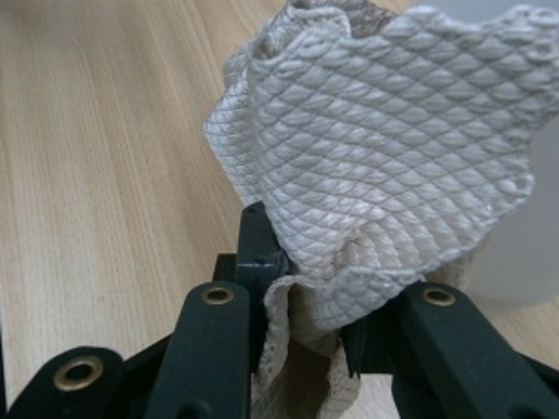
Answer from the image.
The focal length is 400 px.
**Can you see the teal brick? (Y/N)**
N

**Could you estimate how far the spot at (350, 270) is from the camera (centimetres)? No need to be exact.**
around 7 cm

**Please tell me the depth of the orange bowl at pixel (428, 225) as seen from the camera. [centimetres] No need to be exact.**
not in view

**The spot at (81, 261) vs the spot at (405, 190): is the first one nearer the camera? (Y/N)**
N

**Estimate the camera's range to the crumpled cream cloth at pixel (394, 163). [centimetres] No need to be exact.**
around 6 cm

